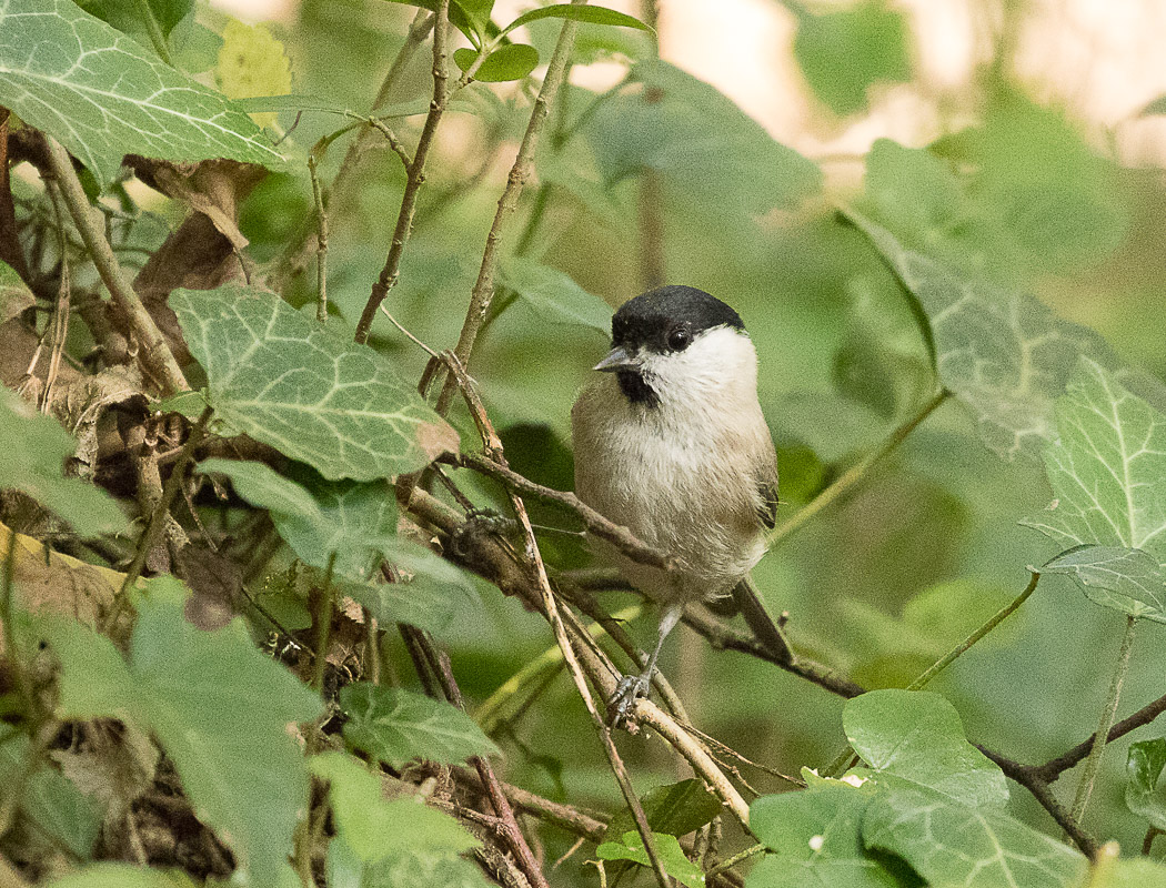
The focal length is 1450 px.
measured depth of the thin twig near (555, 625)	24 centimeters.
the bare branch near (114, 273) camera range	25 centimeters.
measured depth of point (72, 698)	17 centimeters.
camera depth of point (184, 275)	27 centimeters.
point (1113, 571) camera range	24 centimeters.
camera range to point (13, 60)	23 centimeters.
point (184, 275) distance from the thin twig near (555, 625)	10 centimeters.
